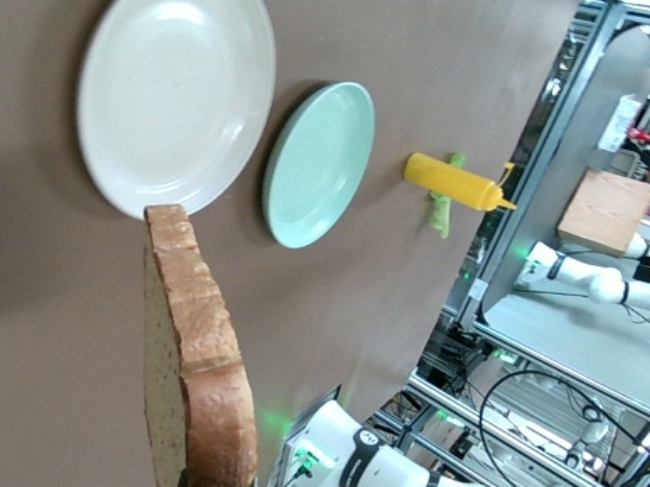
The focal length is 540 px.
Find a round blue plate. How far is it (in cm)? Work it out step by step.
Location: (324, 143)
Opposite edges: (282, 243), (353, 82)
Size in the image = sqrt((353 - 282)**2 + (243 - 82)**2) = 176 px
Real size ~ 19.9 cm
Depth = focal length * real size / size in the image = 540 * 19.9 / 176 = 61.1 cm
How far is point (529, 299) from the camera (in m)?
2.637
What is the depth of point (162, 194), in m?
0.468
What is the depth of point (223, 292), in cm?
64.2
